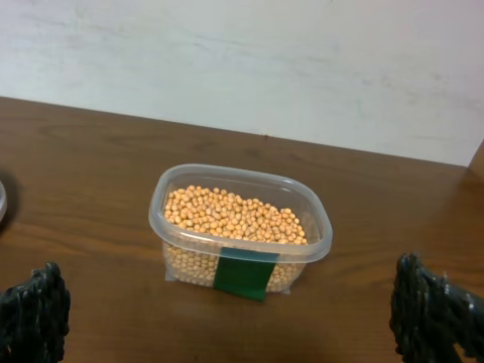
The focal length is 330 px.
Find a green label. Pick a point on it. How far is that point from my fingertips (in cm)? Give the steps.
Where the fingertips would meet: at (222, 300), depth ≈ 9.5 cm
Green label: at (242, 275), depth ≈ 27.5 cm
Ahead = object depth - fingertip depth = 27.5 - 9.5 = 18.0 cm
Right of the fingertips ≈ 1.7 cm
Down from the fingertips ≈ 4.6 cm
Distance = √(ahead² + right² + down²) = √(18.0² + 1.7² + 4.6²) = 18.7 cm
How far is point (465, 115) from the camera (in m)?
0.597
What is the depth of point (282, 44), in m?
0.534
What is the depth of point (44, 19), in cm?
51.4
